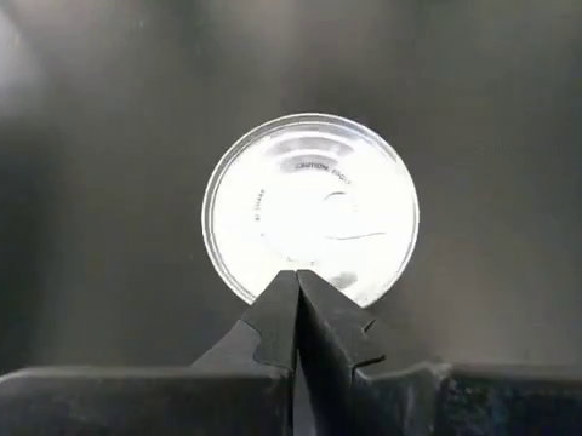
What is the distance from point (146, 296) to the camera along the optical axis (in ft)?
0.619

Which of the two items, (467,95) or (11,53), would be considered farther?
(11,53)

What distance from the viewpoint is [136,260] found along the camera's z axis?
0.193 metres

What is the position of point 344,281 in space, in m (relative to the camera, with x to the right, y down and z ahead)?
(0.020, 0.025, 0.153)

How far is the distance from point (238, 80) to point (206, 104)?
2.2cm

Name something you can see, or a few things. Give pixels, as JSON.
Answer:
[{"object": "red-sided can", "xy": [311, 208]}]

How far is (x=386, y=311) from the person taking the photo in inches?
7.11

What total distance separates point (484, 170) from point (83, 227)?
20.4 centimetres

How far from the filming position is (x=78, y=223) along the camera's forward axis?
0.658 feet

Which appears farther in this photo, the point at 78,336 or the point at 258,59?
the point at 258,59

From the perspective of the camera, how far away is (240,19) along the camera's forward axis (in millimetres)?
225

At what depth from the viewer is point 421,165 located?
19.7 centimetres

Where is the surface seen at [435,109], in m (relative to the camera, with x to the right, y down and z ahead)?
(0.073, -0.055, 0.203)

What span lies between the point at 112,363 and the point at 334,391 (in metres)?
0.151

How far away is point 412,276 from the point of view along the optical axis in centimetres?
18.4

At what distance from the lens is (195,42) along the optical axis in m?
0.224

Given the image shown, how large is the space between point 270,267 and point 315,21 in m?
0.148

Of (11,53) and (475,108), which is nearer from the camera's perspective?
(475,108)
